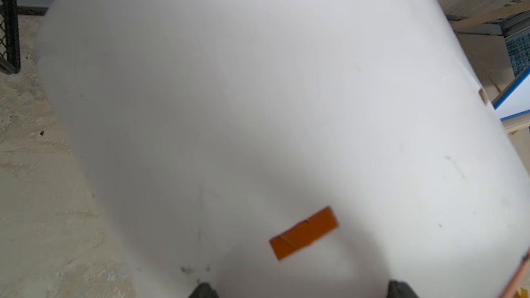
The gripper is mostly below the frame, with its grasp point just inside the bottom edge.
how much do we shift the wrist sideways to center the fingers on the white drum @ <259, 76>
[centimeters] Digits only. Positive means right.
-1.5

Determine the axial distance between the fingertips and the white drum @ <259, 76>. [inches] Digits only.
1.3

